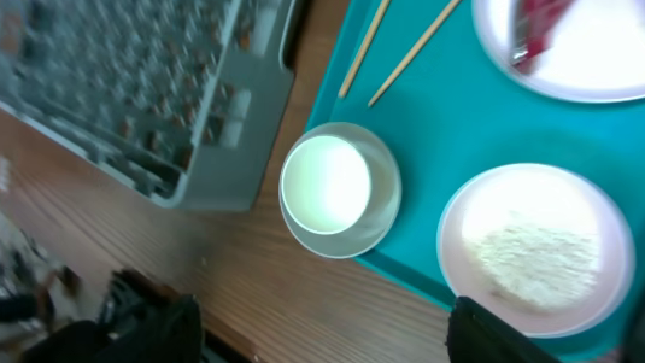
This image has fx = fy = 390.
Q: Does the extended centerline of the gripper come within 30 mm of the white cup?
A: No
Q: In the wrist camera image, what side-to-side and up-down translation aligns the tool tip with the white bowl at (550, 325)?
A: Right 158 mm, down 138 mm
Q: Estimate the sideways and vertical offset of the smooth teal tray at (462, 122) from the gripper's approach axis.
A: Right 120 mm, down 31 mm
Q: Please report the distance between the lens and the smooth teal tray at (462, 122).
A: 343 mm
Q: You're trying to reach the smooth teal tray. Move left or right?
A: Right
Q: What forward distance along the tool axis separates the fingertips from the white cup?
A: 211 mm
